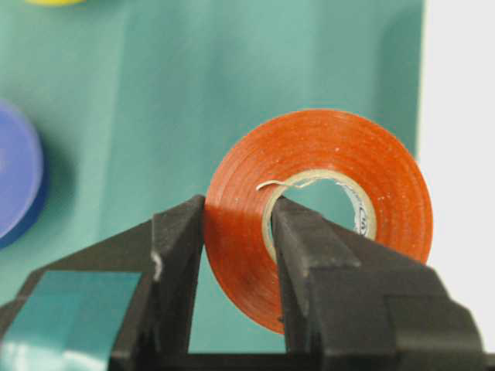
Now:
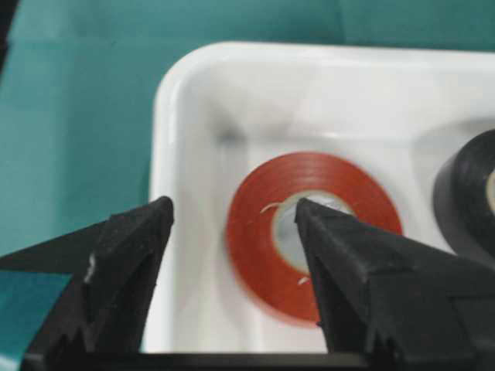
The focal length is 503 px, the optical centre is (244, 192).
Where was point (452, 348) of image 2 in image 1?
on the gripper
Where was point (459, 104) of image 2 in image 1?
out of view
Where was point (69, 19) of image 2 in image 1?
out of view
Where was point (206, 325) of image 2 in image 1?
[436, 169]
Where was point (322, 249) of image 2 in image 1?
on the gripper
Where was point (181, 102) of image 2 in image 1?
out of view
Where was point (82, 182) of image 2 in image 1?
[328, 47]
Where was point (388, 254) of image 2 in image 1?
on the gripper
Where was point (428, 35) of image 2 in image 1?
out of view
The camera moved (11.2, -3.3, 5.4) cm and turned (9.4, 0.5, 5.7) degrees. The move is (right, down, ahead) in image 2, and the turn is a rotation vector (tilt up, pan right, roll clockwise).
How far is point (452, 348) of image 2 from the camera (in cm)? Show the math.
Same point in image 1: it moves with the camera, so can't triangulate
Depth by eye ≈ 7.8 cm
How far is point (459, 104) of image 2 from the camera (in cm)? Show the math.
Same point in image 1: out of view, so can't triangulate
Depth by eye ≈ 23.4 cm
